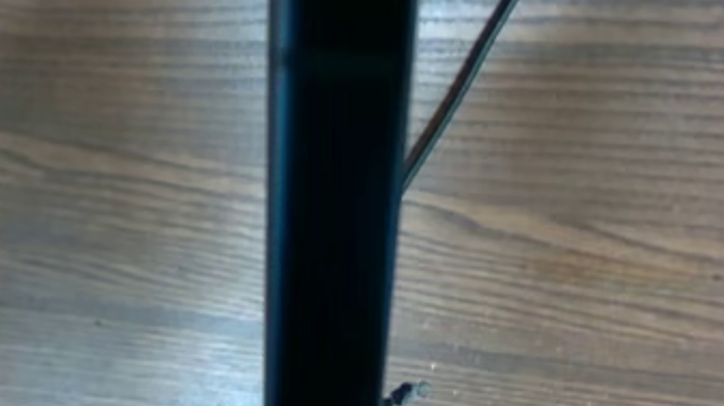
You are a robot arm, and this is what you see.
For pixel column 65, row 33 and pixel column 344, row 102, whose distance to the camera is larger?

pixel column 65, row 33

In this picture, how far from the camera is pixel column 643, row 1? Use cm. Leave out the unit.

32.1

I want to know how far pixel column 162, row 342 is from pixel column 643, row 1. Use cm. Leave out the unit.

26.5

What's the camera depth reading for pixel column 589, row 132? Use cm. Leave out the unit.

33.3

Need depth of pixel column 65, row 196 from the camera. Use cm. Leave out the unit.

29.0

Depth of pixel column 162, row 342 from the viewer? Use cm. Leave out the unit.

31.7

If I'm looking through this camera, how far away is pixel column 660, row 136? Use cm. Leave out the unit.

34.1

